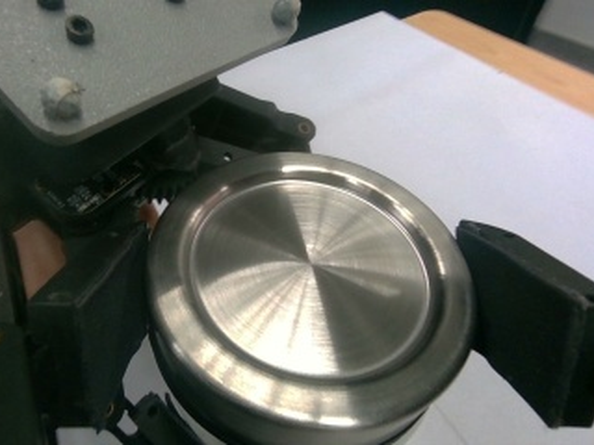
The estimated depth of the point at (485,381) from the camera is 24.4 cm.
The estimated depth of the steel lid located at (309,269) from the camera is 8.2 cm.
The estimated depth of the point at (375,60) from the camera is 48.7 cm.
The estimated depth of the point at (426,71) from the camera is 46.7 cm.
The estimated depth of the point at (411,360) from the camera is 7.3 cm.
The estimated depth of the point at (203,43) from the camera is 7.3 cm.
